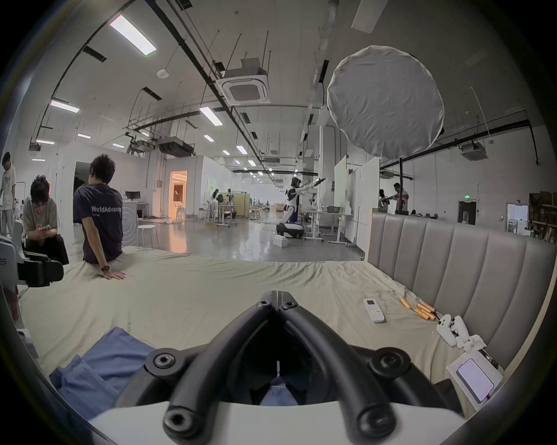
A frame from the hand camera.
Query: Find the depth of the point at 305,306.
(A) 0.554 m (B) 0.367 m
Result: A
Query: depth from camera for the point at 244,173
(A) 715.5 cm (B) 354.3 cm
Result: A
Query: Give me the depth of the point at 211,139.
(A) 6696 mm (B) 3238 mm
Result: A
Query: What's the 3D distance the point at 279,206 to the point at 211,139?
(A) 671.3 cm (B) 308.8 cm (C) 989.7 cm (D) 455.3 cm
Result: D
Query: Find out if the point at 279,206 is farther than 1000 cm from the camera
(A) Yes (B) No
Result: B
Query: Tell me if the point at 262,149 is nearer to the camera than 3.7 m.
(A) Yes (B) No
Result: B
